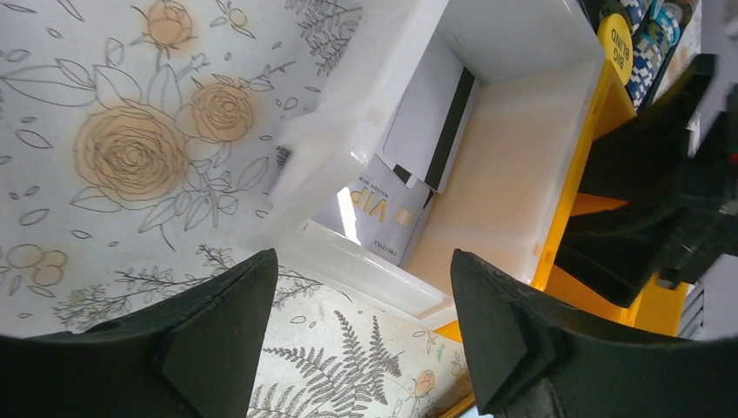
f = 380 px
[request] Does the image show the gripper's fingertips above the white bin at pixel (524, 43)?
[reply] No.
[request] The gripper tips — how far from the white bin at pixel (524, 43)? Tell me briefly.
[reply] 159 millimetres away.
